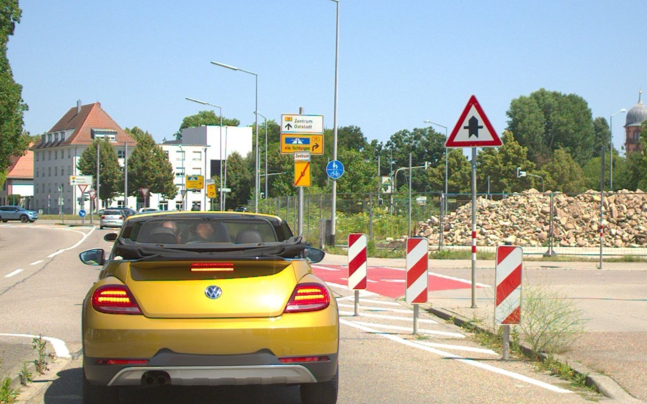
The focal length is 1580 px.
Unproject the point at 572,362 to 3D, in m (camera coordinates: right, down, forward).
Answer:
(2.26, 1.44, 14.28)

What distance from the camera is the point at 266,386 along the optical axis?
10.0 meters

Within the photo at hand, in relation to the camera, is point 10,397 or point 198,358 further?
point 10,397

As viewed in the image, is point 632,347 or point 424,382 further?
point 632,347

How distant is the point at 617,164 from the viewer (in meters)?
41.9

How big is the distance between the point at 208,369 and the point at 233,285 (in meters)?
0.58

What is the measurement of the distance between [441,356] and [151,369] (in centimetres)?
603

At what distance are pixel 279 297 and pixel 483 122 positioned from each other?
12171 mm

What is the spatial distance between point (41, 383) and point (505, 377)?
4.01 m

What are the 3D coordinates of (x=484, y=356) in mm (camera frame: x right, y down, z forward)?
(1584, 1514, 15548)

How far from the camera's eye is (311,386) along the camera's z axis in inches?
397

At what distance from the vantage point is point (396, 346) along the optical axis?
16822 mm

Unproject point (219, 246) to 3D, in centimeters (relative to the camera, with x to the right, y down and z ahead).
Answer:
(-75, 32, 1150)

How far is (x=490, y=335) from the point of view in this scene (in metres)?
17.8

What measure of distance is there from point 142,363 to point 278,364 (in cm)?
85

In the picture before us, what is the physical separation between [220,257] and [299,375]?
1003mm

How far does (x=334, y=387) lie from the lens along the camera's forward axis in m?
10.2

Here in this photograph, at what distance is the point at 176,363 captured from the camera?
992cm

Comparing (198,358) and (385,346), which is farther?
(385,346)

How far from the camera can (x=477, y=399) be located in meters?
12.1

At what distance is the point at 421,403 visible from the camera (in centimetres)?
1171

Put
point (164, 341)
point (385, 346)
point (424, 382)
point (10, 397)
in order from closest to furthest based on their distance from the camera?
point (164, 341)
point (10, 397)
point (424, 382)
point (385, 346)

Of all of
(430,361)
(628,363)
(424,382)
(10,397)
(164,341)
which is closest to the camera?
(164,341)
